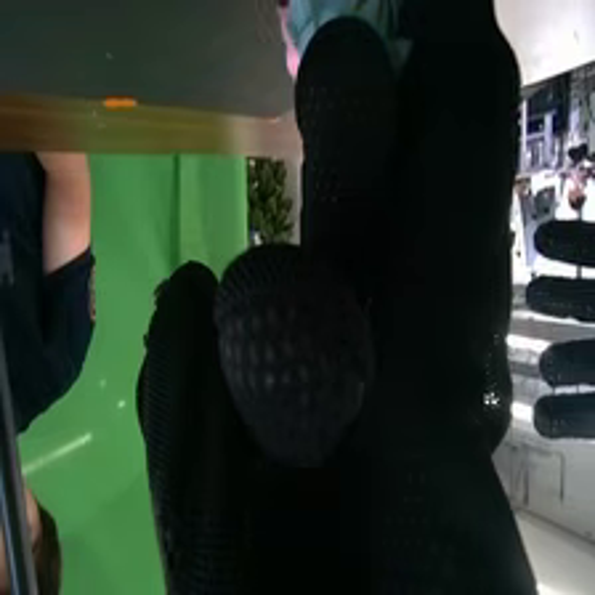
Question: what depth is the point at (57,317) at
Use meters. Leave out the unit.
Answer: 0.588

